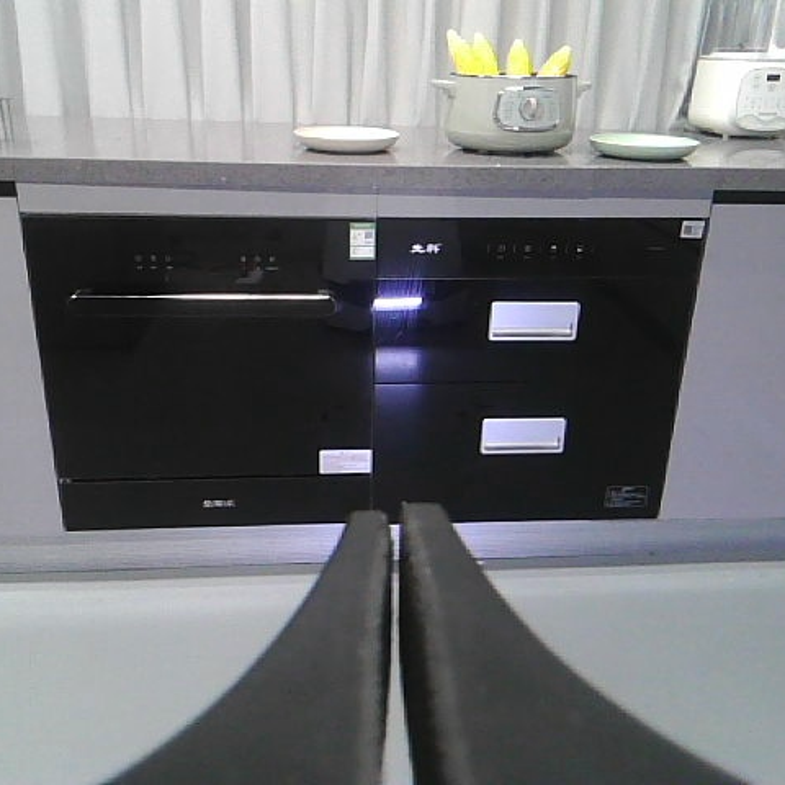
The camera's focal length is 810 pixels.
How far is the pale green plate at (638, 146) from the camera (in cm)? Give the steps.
Actual span ≈ 17.7 cm
Endpoints: (590, 144), (695, 149)
Span in the image = √((695 - 590)² + (149 - 144)²) = 105 px
Depth = focal length × actual span / span in the image = 810 × 17.7 / 105 = 136.5 cm
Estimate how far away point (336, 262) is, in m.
1.412
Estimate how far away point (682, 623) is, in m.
1.517
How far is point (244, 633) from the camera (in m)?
1.465
